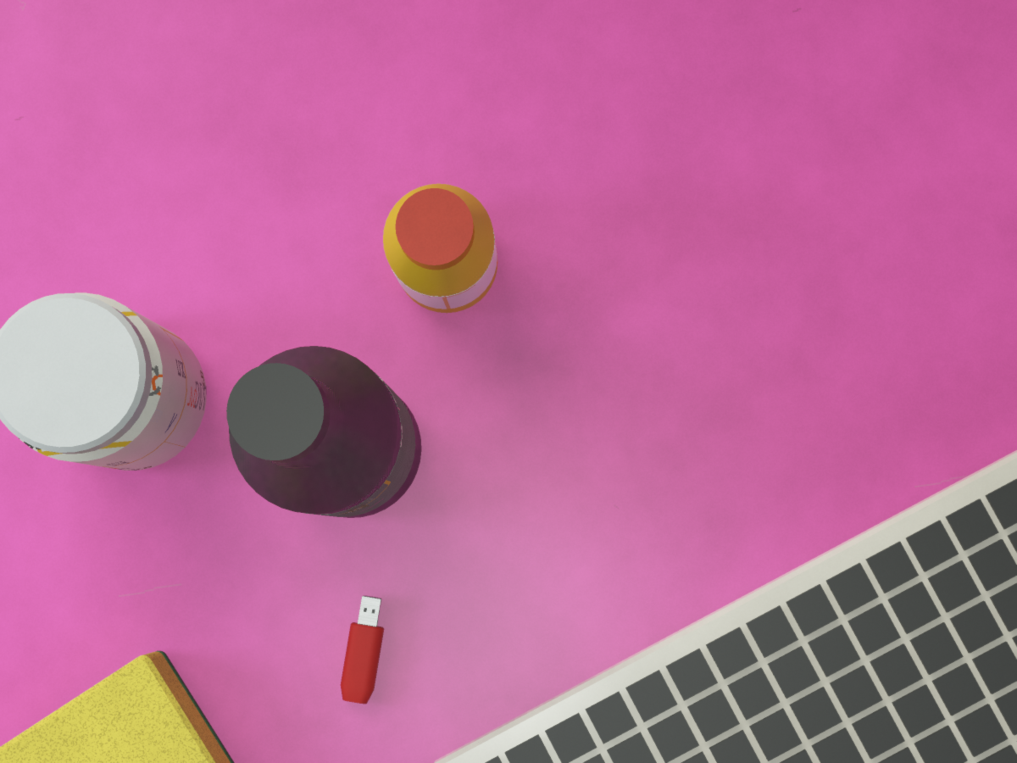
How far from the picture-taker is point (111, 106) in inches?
32.12

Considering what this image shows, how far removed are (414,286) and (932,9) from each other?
0.870ft

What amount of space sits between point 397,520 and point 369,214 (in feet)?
0.438

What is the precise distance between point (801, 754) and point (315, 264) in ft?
0.960

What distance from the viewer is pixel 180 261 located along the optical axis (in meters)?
0.810

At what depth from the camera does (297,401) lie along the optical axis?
1.874 feet

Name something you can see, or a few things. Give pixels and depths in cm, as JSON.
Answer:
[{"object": "bottle", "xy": [441, 247], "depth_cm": 71.4}, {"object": "plug", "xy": [363, 653], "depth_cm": 78.2}]

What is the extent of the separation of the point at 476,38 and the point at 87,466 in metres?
0.251

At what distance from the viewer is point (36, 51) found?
81.9 centimetres

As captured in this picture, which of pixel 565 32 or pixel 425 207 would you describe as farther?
pixel 565 32

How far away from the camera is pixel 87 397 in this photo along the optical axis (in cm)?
68.6

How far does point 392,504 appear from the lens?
79.9 centimetres

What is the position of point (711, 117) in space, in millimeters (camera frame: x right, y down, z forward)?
(88, -115, 811)

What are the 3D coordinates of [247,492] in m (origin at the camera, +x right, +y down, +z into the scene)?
(-0.112, 0.048, 0.801)

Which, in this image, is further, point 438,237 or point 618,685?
point 618,685

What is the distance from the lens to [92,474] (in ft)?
2.633

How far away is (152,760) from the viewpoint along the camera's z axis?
29.80 inches

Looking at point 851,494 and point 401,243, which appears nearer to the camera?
point 401,243
